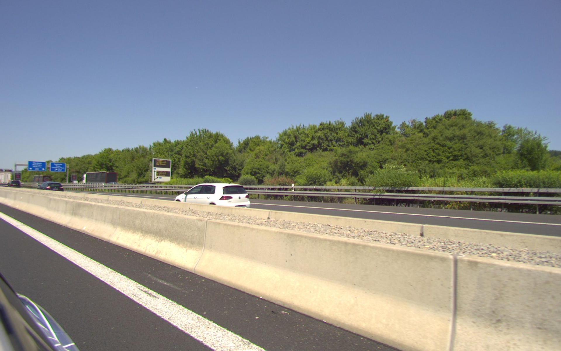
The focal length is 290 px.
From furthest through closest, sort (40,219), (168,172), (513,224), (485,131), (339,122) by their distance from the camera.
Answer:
(168,172) > (339,122) > (485,131) > (40,219) > (513,224)

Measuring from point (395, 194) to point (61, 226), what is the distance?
650 inches

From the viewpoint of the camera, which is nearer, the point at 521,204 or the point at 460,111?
the point at 521,204

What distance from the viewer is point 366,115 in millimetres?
50577

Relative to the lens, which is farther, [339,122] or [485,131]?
[339,122]

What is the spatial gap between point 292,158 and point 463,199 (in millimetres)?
38683

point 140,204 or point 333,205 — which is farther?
point 333,205

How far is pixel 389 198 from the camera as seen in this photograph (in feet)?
59.1

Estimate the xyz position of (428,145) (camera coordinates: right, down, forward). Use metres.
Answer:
(21.15, -3.90, 40.43)

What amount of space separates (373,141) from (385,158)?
19.6 ft

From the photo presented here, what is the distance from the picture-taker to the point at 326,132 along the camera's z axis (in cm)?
5384

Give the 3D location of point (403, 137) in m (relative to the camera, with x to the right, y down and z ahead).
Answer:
(20.81, -5.97, 47.79)

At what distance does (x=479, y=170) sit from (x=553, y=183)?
24.1m

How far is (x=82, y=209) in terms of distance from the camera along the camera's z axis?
28.4 feet

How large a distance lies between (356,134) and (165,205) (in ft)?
140

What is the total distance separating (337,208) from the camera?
16.1 metres

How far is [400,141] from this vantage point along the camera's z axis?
1873 inches

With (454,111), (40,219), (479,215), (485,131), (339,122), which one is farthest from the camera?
(339,122)

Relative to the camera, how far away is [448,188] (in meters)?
16.1

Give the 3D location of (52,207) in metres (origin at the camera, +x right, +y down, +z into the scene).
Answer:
(-8.39, 1.19, 10.92)

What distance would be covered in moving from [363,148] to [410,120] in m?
10.2

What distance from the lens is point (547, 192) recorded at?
13.9 metres

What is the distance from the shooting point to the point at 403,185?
17.9 meters
